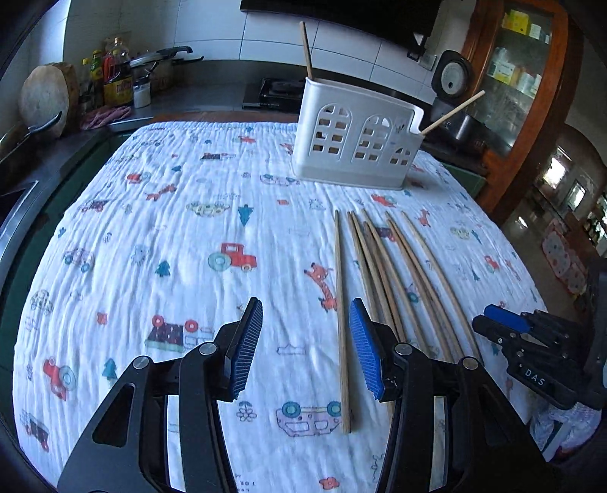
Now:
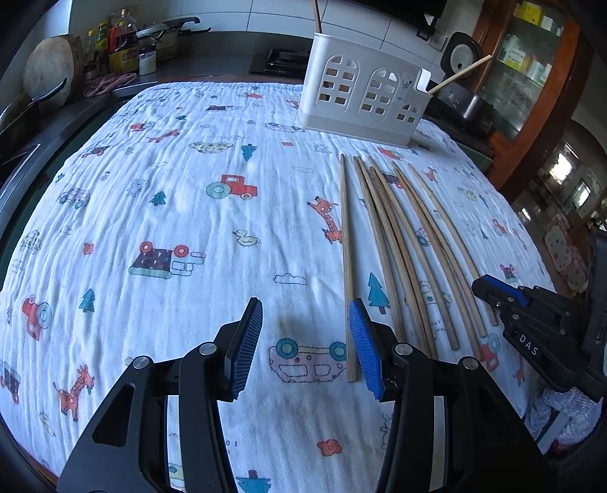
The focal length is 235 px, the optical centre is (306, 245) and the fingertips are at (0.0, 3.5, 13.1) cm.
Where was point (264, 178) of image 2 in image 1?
[262, 245]
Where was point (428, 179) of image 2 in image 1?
[421, 225]
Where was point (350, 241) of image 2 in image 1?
[344, 307]
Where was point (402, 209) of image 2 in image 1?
[394, 266]
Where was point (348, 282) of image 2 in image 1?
[342, 349]
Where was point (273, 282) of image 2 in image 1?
[276, 354]
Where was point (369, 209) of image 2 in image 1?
[362, 270]
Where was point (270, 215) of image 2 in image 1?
[269, 287]
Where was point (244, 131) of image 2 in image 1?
[240, 188]
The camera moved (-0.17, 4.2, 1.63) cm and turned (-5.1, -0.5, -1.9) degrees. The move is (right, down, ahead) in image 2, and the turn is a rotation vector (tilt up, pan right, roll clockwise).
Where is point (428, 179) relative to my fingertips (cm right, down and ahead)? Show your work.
Same point in image 1: (421, 225)
Lens distortion: too large to triangulate
Estimated depth: about 29.1 cm
Right of the camera: about 17.4 cm
Down from the camera: about -9.3 cm
From the fingertips = (right, down, depth) - fingertips = (17.4, -9.3, 29.1) - (0.0, 3.5, 13.1) = (17.4, -12.8, 16.0) cm
Would closing now pinch that exact spot? no
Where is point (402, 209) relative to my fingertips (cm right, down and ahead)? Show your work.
Same point in image 1: (394, 266)
Lens distortion: too large to triangulate
Estimated depth: about 22.1 cm
Right of the camera: about 9.7 cm
Down from the camera: about -3.6 cm
From the fingertips = (right, down, depth) - fingertips = (9.7, -3.6, 22.1) - (0.0, 3.5, 13.1) = (9.7, -7.1, 9.0) cm
Would closing now pinch that exact spot? no
